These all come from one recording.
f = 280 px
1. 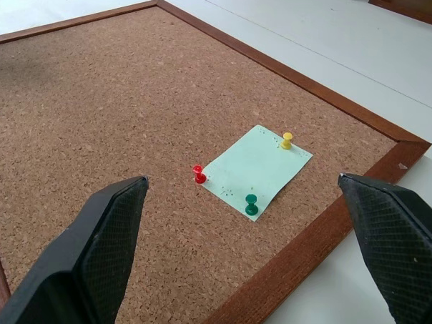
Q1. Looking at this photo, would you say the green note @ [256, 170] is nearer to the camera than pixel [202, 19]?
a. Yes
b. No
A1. a

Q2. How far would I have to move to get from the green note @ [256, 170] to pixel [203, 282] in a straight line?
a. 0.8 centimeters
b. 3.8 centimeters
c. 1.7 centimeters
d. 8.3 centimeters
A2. d

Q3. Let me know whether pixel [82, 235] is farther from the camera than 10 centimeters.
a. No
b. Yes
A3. a

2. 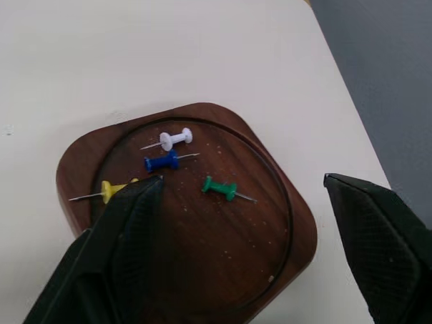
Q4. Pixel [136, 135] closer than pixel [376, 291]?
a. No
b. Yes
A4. a

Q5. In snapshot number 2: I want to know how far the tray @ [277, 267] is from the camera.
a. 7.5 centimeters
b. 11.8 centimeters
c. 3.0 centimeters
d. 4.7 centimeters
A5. b

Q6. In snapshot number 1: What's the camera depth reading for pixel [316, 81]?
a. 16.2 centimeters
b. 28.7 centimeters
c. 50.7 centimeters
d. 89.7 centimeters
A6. b

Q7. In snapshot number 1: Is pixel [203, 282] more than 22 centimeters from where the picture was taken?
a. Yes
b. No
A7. b

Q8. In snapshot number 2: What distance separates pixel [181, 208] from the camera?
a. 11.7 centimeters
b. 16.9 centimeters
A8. a

